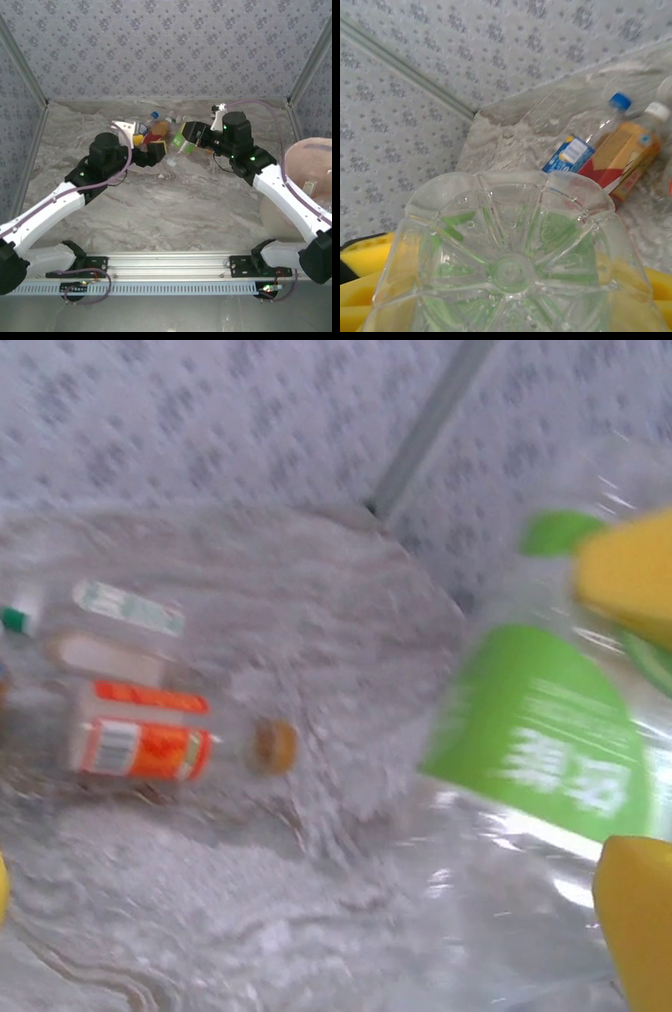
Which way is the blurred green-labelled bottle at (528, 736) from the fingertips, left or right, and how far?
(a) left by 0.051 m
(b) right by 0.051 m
b
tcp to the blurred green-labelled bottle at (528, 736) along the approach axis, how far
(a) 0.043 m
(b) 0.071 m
a
